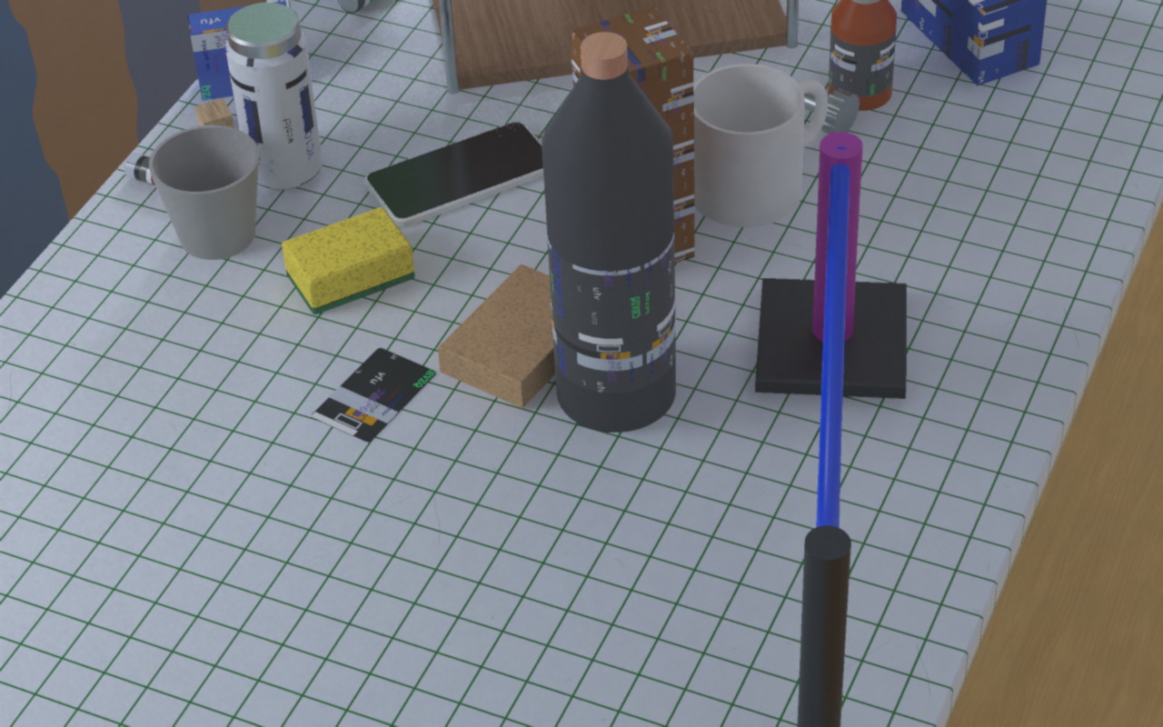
Compute the depth of the surface at (442,39) in camera coordinates.
1) 1.25 m
2) 2.04 m
=> 2
Tell me how far into the scene the card seen at (373,394) sits, measured from the camera.
1) 3.57 m
2) 1.81 m
=> 2
Give me the range from the camera to the jar seen at (274,93).
1) 0.86 m
2) 1.28 m
3) 2.86 m
4) 1.92 m
=> 4
